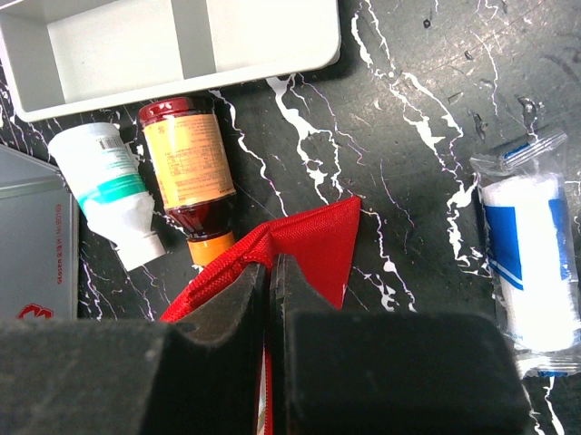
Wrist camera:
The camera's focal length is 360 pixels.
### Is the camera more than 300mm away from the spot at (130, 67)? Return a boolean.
False

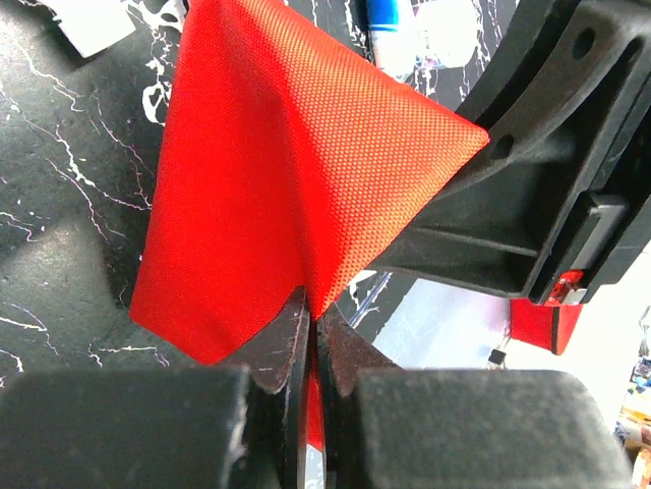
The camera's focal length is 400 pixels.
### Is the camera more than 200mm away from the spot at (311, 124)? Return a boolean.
False

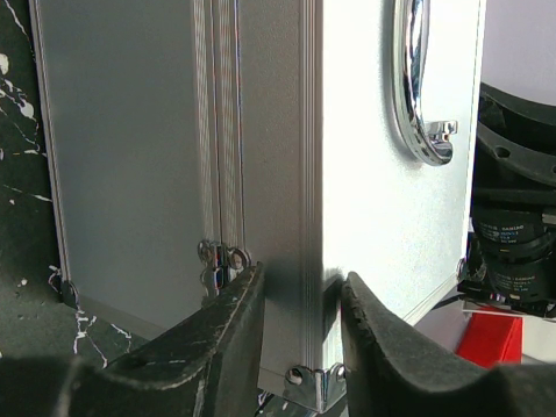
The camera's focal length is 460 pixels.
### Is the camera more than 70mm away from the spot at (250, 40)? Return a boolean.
True

